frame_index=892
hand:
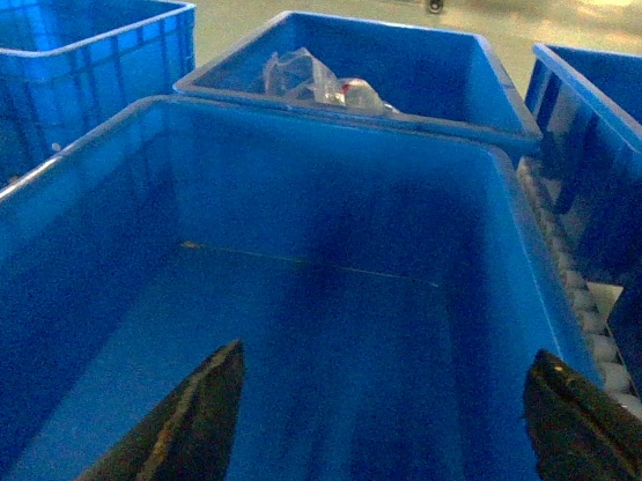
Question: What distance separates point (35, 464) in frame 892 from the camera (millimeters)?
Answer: 309 mm

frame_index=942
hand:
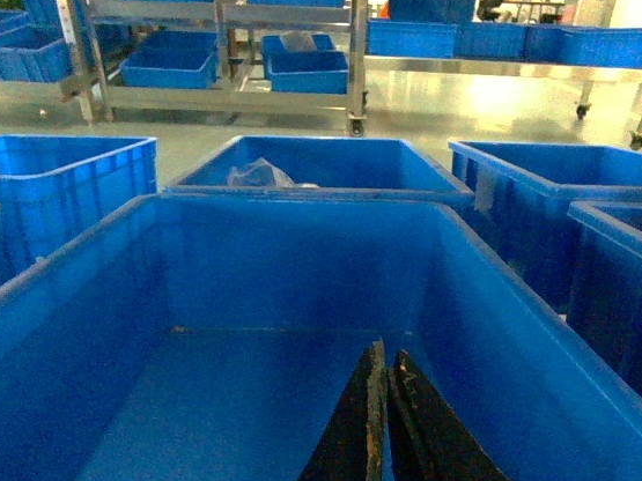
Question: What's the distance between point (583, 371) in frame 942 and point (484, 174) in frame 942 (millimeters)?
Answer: 607 mm

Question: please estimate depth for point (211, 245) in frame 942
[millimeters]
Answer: 509 mm

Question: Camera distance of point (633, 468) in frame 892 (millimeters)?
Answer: 64 mm

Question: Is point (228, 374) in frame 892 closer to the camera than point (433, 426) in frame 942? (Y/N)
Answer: N

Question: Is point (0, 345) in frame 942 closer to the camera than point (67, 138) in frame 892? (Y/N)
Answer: Y

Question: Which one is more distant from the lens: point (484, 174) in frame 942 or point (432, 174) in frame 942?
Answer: Point (484, 174) in frame 942

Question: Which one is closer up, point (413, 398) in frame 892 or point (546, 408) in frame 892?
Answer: Point (546, 408) in frame 892

